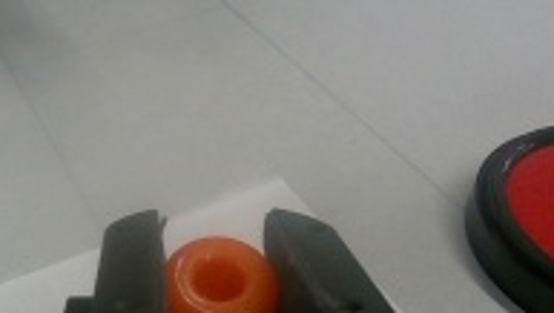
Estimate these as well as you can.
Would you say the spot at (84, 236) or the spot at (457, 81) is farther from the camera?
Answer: spot at (457, 81)
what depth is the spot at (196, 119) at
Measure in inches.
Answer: 8.2
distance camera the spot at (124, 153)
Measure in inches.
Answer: 7.6
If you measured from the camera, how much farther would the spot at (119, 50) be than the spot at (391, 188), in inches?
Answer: 1.8
